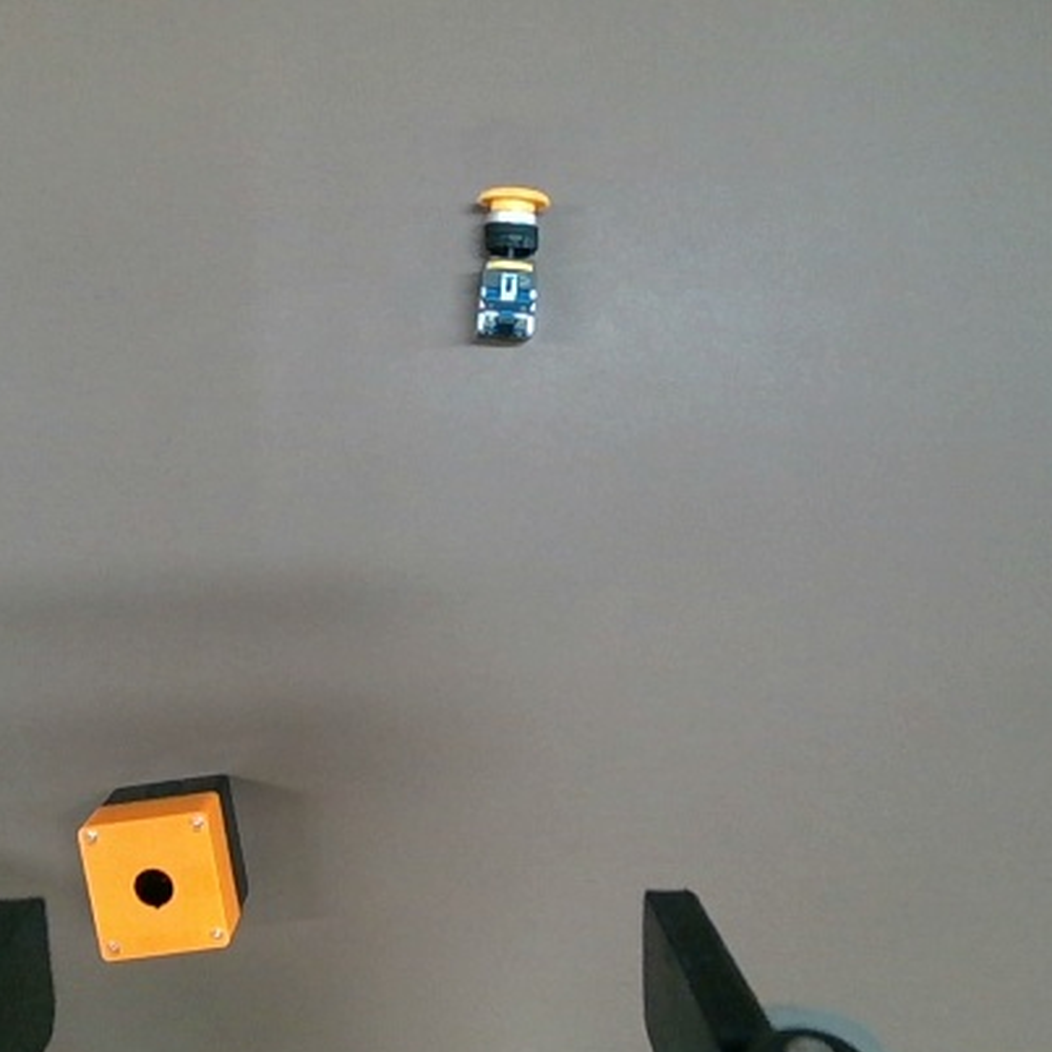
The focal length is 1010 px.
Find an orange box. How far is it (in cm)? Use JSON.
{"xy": [160, 841], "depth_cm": 54.5}
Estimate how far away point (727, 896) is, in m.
0.60
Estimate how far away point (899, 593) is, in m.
0.58
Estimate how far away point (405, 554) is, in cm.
58.6
